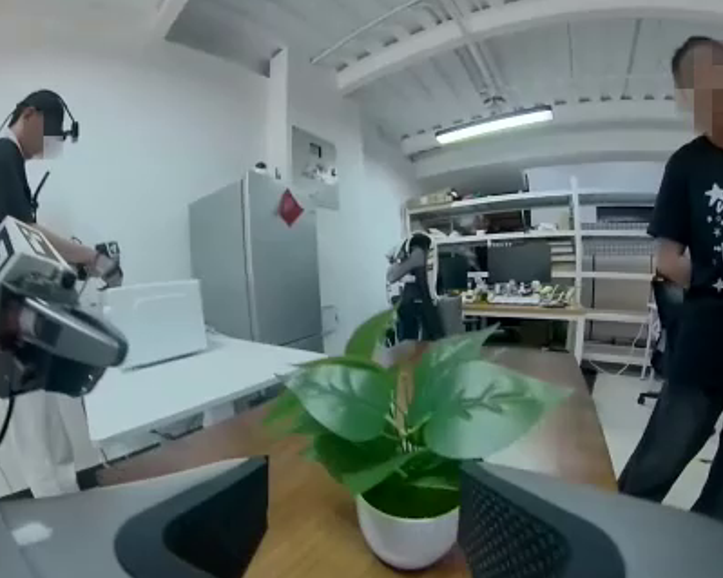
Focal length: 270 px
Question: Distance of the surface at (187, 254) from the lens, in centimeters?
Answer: Roughly 146.7 centimeters from the viewpoint.

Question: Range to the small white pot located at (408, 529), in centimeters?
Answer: The depth is 13.9 centimeters.

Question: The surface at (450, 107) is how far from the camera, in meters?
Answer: The depth is 2.766 meters.

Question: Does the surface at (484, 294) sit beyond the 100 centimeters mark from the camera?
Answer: yes

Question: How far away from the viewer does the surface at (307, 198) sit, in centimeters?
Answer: 150.1 centimeters from the camera.

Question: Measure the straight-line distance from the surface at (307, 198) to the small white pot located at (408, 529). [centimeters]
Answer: 154.8 centimeters or so.

